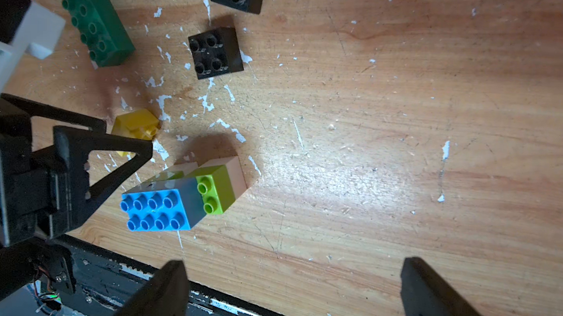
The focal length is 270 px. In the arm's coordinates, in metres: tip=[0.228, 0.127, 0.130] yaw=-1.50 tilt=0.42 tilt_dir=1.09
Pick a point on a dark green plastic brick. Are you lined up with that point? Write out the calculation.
Dark green plastic brick: pixel (87, 4)
Where the gripper would land: (350, 156)
Offset right in the image ≈ -0.232 m
Offset up in the image ≈ 0.108 m
Image right, in the arm's axes = (cos(yaw), sin(yaw)) = (cos(-1.50), sin(-1.50)) = (0.071, -0.997)
Image up, in the arm's axes = (-sin(yaw), cos(yaw)) = (0.997, 0.071)
Move = offset right × image right + offset up × image up = -0.232 × (0.071, -0.997) + 0.108 × (0.997, 0.071) = (0.091, 0.239) m
Goal = tip + move = (0.228, 0.127) + (0.091, 0.239) = (0.319, 0.366) m
Length of the move = √(0.091² + 0.239²) = 0.256 m
Lined up (within 0.02 m)? 0.256 ≥ 0.02, so no
